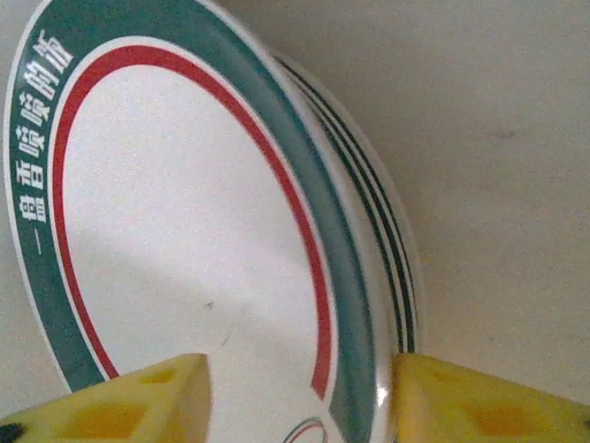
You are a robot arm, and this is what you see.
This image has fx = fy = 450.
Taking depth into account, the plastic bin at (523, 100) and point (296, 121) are 5.3 cm apart.
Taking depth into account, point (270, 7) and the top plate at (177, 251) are 8.3 cm apart.
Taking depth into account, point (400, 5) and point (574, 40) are 4.1 cm apart.
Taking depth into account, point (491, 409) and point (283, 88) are 7.3 cm apart.
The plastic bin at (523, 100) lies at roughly 10.2 cm from the camera.
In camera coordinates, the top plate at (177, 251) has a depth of 15.1 cm.
